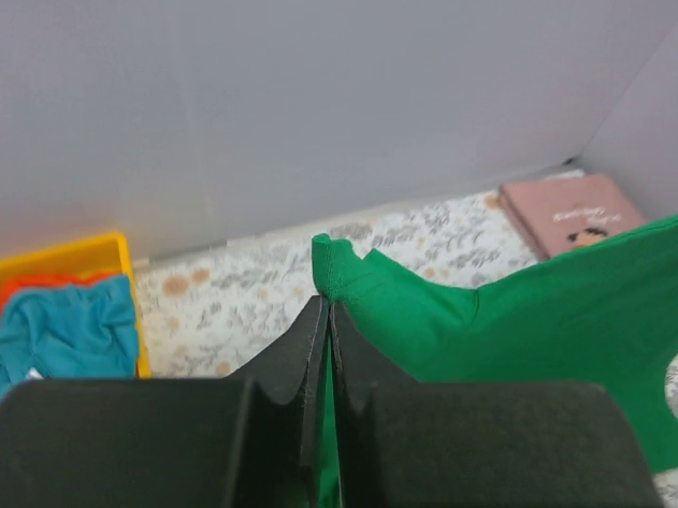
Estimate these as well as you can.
nearest pick (pixel (413, 182), pixel (408, 69))	pixel (408, 69)
distance to pixel (366, 245) minus distance to pixel (405, 30)	19.0 centimeters
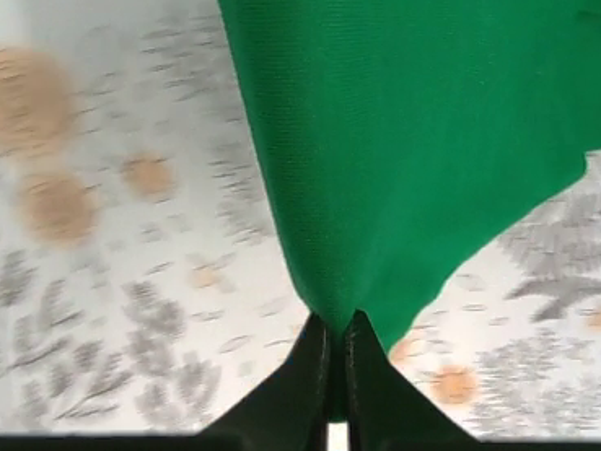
nearest pick (pixel (44, 259), pixel (512, 389))	pixel (44, 259)
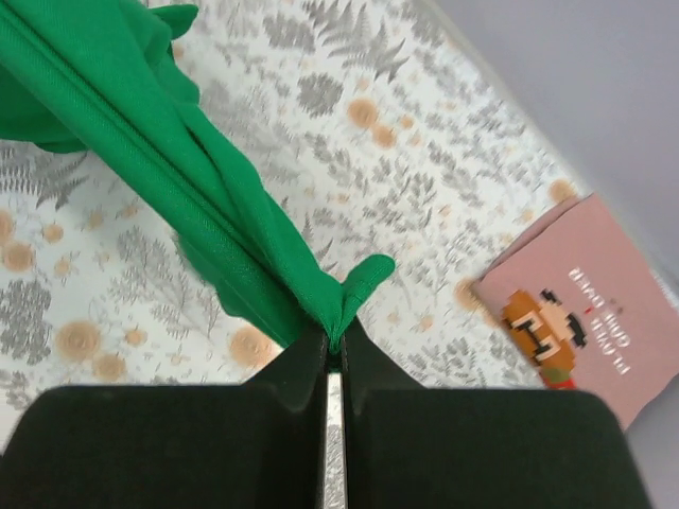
nearest pick (pixel (195, 322), pixel (465, 58))	pixel (195, 322)
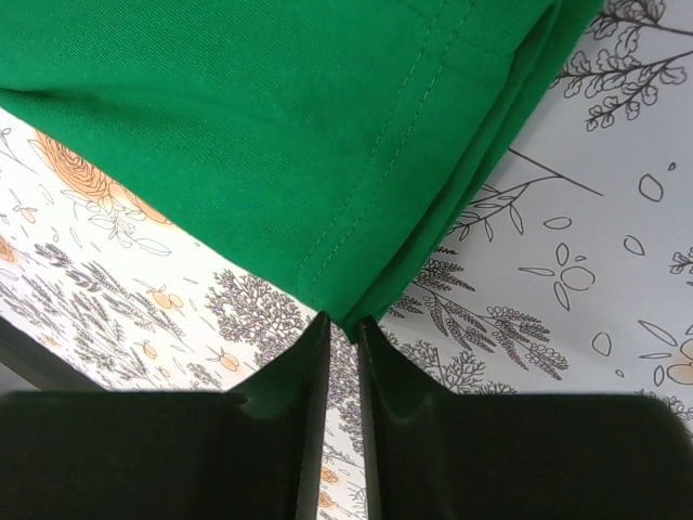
nearest pick (pixel (481, 191), pixel (532, 345))	pixel (481, 191)
